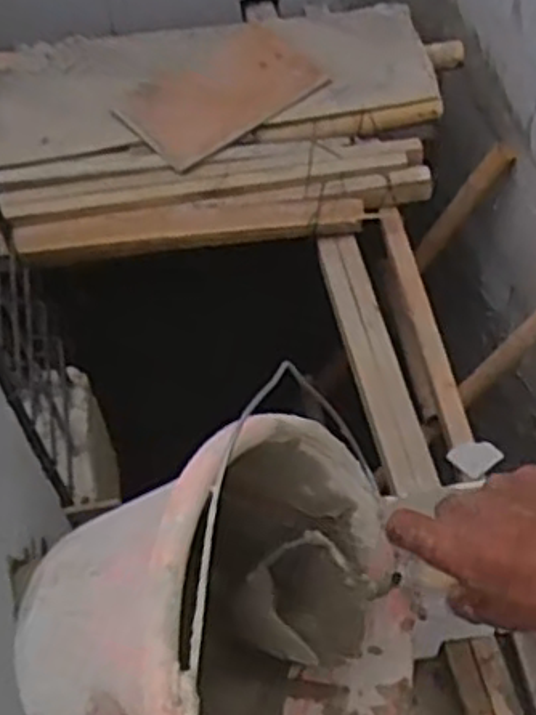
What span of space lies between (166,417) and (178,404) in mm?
38

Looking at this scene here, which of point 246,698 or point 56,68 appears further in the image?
point 56,68

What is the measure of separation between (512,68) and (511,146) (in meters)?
0.171

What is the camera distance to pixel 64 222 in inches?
66.67

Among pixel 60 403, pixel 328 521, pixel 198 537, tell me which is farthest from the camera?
pixel 60 403

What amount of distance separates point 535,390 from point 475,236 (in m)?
0.398

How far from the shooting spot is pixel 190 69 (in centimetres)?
192.2

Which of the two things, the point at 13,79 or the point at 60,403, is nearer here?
the point at 60,403

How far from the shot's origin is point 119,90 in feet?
6.168

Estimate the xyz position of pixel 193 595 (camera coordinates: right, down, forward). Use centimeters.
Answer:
(-3.6, 11.4, 43.8)

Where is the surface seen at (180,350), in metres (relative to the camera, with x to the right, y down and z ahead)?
(-0.175, -0.013, 1.872)

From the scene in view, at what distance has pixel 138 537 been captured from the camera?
503 millimetres

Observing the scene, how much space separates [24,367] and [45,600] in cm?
97.3

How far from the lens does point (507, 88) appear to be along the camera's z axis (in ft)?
6.557

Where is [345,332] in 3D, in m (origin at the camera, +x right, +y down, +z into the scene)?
(0.147, -0.046, 1.736)

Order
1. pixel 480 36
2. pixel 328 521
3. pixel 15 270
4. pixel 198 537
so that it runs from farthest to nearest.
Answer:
pixel 480 36, pixel 15 270, pixel 328 521, pixel 198 537

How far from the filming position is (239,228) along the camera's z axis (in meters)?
1.754

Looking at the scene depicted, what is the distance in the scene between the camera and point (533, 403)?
86.41 inches

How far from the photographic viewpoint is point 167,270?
1.761 metres

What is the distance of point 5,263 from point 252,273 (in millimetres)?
519

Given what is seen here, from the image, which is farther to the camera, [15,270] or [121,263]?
[121,263]

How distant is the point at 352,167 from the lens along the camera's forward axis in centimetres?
177.1

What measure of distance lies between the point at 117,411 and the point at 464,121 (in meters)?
1.089
